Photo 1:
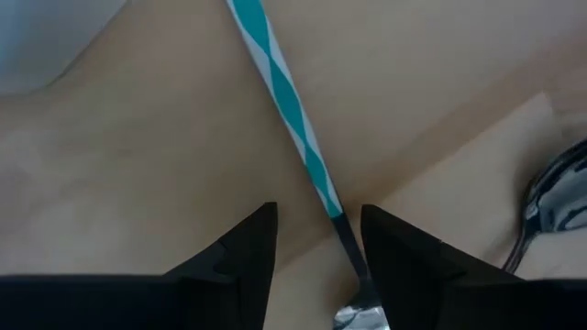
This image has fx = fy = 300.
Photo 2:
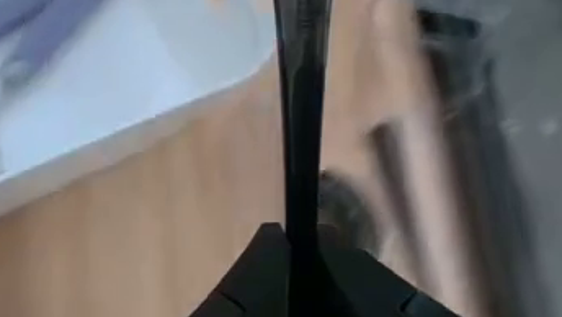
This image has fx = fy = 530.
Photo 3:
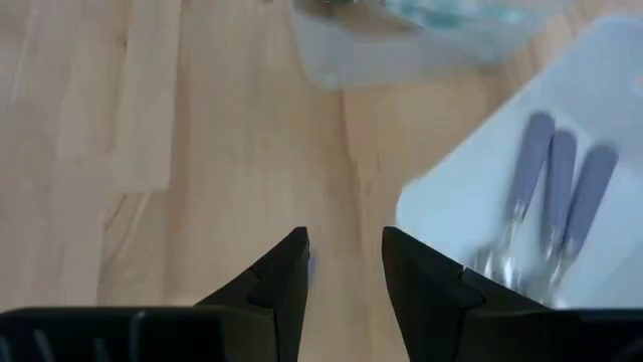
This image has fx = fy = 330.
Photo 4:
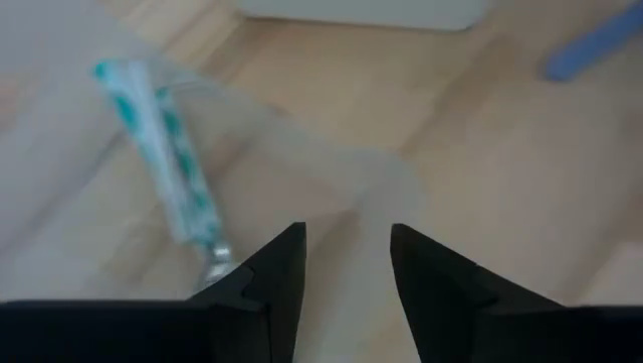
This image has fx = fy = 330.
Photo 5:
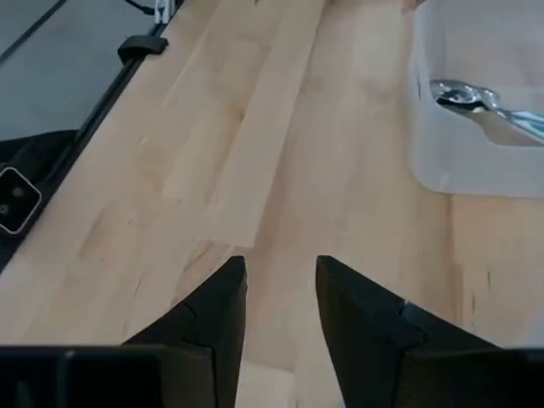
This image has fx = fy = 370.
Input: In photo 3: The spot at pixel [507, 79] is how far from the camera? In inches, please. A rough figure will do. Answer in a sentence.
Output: The camera sees the spot at pixel [507, 79] at a depth of 11 inches.
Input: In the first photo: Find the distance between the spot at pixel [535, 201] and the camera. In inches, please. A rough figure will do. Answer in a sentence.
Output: The range from the camera to the spot at pixel [535, 201] is 5 inches.
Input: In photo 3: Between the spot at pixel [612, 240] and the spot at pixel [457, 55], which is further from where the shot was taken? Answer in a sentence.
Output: Of the spot at pixel [457, 55] and the spot at pixel [612, 240], the more remote from the camera is the spot at pixel [457, 55].
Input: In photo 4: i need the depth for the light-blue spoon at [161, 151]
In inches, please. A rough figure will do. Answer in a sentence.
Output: Along the camera's viewing axis, the light-blue spoon at [161, 151] is 8 inches out.
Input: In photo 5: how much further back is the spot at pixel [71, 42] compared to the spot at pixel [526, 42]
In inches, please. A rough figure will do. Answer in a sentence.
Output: The depth gap between the spot at pixel [526, 42] and the farther spot at pixel [71, 42] is 56 inches.
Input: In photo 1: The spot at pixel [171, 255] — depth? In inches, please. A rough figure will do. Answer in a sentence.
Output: The spot at pixel [171, 255] lies at roughly 4 inches from the camera.
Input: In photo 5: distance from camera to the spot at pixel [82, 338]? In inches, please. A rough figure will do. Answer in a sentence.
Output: From the look of it, the spot at pixel [82, 338] is 10 inches from the camera.
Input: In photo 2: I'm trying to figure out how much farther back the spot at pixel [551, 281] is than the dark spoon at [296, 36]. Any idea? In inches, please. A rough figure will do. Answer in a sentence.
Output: How much farther the spot at pixel [551, 281] is than the dark spoon at [296, 36] from the camera: 9 inches.
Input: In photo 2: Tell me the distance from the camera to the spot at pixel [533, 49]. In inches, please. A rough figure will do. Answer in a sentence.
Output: The distance between the lens and the spot at pixel [533, 49] is 71 inches.
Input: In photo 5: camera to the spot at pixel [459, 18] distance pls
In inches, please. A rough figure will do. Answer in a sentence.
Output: The depth of the spot at pixel [459, 18] is 16 inches.
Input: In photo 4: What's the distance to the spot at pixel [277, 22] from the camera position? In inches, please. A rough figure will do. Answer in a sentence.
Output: The spot at pixel [277, 22] lies at roughly 9 inches from the camera.
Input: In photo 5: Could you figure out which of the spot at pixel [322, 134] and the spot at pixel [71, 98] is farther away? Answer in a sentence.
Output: Comparing how far the spot at pixel [322, 134] and the spot at pixel [71, 98] are from the camera, the farther is the spot at pixel [71, 98].
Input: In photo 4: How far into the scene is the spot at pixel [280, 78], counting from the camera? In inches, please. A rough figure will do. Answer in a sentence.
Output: The spot at pixel [280, 78] lies at roughly 8 inches from the camera.
